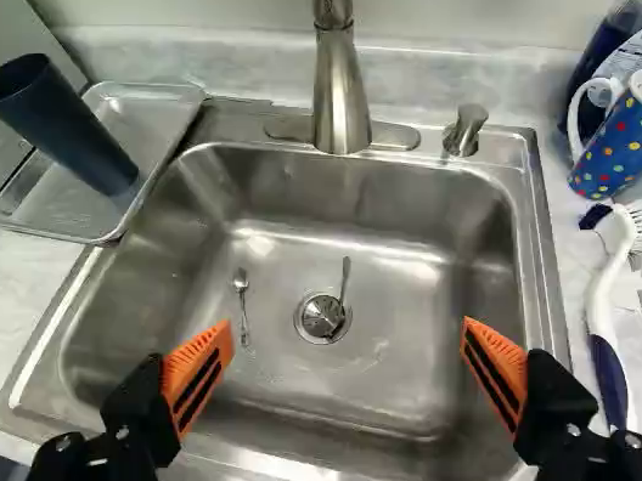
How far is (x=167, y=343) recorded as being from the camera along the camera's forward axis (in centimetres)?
51.0

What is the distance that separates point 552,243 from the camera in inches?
13.47

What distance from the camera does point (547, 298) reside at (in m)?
0.310

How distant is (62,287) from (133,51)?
41.6 centimetres

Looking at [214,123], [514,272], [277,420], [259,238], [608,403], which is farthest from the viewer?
[259,238]

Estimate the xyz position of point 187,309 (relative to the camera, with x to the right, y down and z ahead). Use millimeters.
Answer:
(-245, 128, 548)

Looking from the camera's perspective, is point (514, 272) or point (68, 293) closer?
point (514, 272)

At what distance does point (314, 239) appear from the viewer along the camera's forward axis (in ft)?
2.013

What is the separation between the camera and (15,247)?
44.2 centimetres

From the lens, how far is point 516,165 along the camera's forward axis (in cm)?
41.0

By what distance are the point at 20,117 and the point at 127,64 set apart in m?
0.292

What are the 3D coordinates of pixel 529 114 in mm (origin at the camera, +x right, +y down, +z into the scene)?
(335, -202, 447)

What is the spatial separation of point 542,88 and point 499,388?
18.99 inches

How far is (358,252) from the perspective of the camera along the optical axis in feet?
1.952

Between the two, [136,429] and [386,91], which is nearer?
[136,429]

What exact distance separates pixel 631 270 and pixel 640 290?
2.6 cm

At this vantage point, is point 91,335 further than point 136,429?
Yes

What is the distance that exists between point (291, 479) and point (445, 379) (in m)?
0.291

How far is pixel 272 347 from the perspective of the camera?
52.7 centimetres

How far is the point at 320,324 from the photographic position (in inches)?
21.27

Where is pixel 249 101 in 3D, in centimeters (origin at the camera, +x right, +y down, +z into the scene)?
(-12.7, -25.0, 54.9)

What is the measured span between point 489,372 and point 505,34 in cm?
47.9

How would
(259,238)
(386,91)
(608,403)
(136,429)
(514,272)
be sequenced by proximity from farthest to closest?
(259,238), (386,91), (514,272), (608,403), (136,429)
